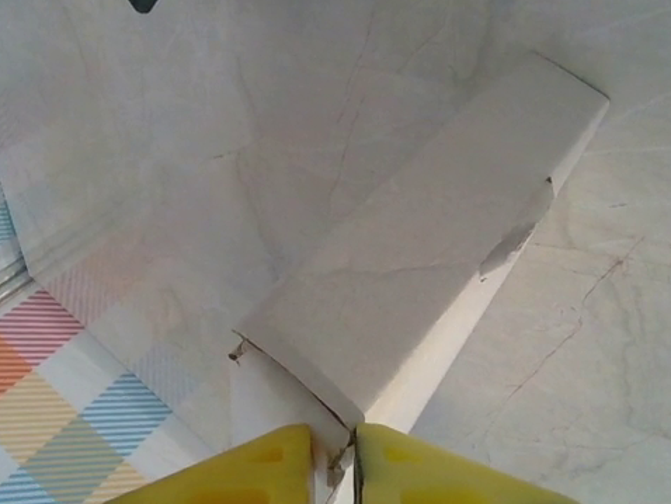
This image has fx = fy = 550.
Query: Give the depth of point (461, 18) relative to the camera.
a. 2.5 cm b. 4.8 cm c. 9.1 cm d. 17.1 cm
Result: d
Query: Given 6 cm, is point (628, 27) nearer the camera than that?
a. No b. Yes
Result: a
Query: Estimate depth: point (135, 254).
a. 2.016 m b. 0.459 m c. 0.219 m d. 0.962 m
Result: b
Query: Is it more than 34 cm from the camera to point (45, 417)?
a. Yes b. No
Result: a
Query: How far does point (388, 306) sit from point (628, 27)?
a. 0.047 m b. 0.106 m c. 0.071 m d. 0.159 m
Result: b
